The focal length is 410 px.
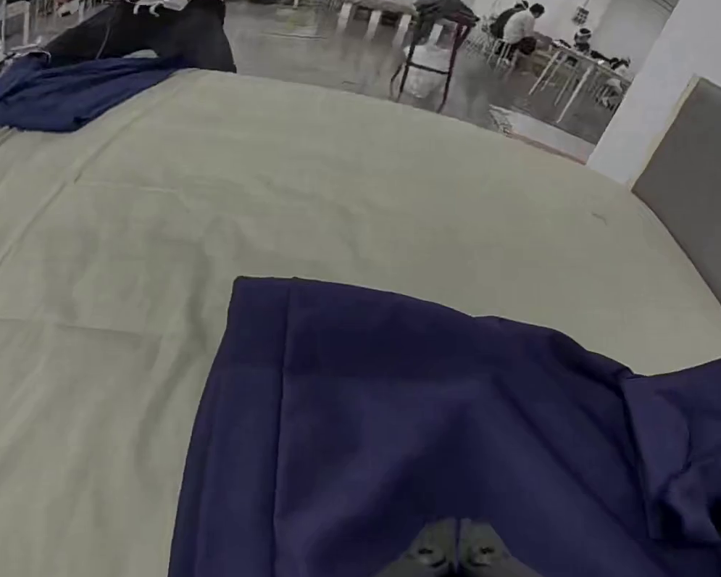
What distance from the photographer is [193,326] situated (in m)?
0.324

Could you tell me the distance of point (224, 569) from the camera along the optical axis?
0.575 ft

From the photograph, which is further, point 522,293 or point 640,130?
point 640,130

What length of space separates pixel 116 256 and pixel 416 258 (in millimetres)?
310

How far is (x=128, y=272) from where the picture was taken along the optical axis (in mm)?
354

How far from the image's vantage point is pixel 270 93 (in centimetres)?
77.9

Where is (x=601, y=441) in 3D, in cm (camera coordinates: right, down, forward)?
(20.1, 12.8, 28.8)

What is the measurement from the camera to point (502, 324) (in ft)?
1.203

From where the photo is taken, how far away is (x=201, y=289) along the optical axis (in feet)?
1.165

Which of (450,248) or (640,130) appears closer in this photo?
(450,248)

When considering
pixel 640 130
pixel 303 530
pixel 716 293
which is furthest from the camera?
pixel 640 130

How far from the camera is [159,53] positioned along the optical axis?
0.973m

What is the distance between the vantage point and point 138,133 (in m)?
0.563

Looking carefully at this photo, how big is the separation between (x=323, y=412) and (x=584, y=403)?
230 millimetres

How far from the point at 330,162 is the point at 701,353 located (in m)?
0.607

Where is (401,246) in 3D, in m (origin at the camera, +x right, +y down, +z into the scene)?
(0.045, -0.048, 0.459)

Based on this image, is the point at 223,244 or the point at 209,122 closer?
the point at 223,244

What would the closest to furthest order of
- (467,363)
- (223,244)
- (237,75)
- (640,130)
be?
(467,363)
(223,244)
(237,75)
(640,130)

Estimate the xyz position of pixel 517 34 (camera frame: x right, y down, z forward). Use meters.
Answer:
(2.166, -4.120, 5.480)

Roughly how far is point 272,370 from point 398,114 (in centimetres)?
69.3

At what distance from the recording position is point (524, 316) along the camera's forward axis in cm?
41.5

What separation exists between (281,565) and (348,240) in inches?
12.99

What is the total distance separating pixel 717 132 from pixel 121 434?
112.3 cm
